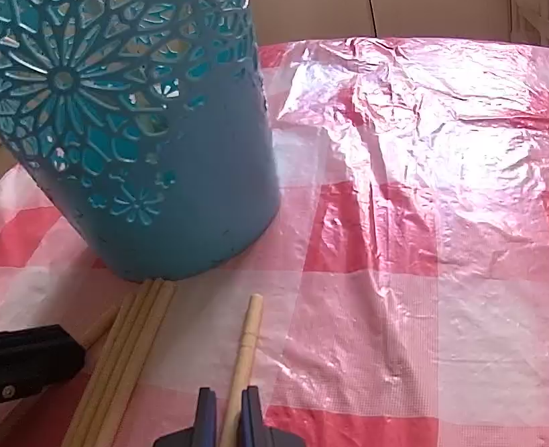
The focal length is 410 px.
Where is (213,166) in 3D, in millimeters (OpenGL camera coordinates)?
(-22, 21, -149)

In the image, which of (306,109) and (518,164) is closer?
(518,164)

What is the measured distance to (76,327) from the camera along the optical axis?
0.167 m

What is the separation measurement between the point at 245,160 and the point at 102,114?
0.059m

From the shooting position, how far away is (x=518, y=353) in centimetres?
11.4

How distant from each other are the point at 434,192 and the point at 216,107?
104 mm

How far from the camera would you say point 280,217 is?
0.624ft

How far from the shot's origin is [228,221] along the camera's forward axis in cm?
16.6

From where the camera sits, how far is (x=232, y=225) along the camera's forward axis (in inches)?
6.64

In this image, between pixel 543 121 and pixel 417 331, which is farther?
pixel 543 121

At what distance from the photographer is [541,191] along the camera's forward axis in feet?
0.548

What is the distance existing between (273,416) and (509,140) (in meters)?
0.188

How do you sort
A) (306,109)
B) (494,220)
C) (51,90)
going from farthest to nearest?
(306,109) > (494,220) > (51,90)

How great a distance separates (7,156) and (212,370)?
4.476 ft

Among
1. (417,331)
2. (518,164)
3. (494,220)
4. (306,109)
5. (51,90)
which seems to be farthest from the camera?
(306,109)

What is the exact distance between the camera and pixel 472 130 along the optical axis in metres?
0.212

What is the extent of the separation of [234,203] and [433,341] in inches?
3.59

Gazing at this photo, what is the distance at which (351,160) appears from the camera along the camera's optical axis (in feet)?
0.691

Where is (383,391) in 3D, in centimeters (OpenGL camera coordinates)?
(3.5, -5.0, -11.7)

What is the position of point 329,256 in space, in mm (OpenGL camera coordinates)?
(22, -13, -166)

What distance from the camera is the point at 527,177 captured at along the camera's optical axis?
6.91 inches

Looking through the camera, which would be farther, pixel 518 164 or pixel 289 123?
pixel 289 123

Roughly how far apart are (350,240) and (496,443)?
0.098 meters
